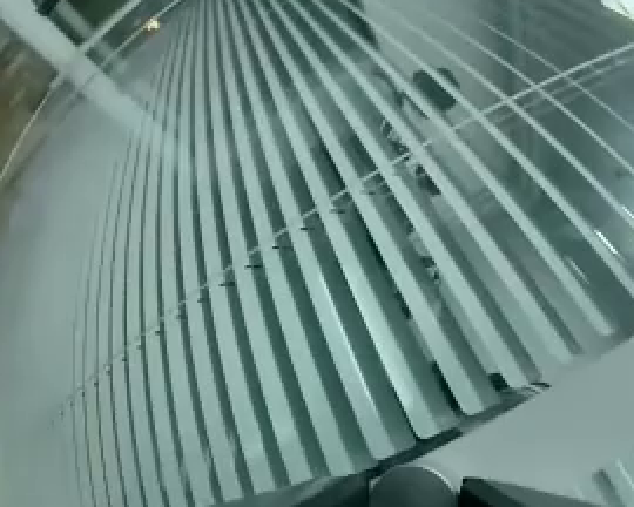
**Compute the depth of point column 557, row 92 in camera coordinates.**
19.3 cm

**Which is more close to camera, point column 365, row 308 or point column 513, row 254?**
point column 513, row 254

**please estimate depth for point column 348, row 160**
25.4 cm

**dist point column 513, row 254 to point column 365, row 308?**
8.4 cm

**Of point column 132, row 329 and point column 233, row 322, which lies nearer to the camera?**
point column 233, row 322

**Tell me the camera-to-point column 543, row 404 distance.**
9.6 cm

